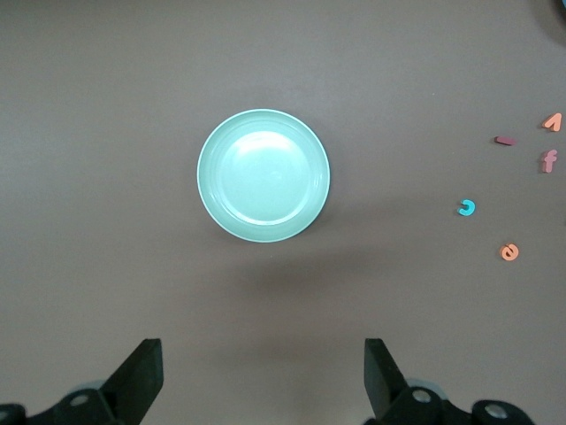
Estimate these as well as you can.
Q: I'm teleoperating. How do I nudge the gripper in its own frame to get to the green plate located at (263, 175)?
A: 24 mm to the left, then 92 mm up, then 369 mm forward
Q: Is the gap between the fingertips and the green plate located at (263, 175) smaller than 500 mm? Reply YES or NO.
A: YES
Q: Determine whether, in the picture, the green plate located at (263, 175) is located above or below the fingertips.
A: above
